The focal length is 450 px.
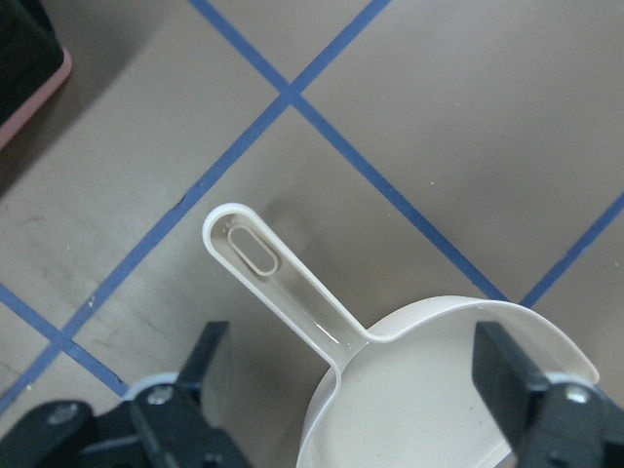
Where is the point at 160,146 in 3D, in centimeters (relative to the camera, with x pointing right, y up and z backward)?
(-11.0, 6.1, -31.7)

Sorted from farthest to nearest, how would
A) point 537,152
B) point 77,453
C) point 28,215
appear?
point 537,152 > point 28,215 > point 77,453

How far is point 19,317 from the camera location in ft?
1.027

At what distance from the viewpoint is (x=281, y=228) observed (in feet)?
1.075

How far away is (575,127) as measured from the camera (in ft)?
1.159

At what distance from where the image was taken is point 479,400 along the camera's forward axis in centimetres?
35.7

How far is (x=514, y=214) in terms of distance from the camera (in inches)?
13.70

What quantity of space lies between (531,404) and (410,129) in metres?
0.257

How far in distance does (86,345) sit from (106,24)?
0.750 feet

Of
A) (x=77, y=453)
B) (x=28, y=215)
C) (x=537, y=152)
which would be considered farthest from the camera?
(x=537, y=152)

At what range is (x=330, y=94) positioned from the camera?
0.328 meters

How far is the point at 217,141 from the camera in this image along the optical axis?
320 mm

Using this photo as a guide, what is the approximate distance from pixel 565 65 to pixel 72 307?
1.342 feet

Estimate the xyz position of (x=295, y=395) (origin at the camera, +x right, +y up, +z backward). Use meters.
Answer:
(-0.015, -0.123, -0.341)

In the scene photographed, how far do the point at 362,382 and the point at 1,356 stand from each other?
0.841 ft

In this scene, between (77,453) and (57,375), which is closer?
(77,453)

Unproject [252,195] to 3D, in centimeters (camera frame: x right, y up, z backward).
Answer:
(-4.7, 2.7, -32.7)

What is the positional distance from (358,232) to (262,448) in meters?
0.179

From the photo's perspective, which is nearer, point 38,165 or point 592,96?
point 38,165

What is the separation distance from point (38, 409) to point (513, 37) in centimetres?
37.8

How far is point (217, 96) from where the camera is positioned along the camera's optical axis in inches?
12.67

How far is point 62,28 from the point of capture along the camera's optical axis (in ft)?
1.040
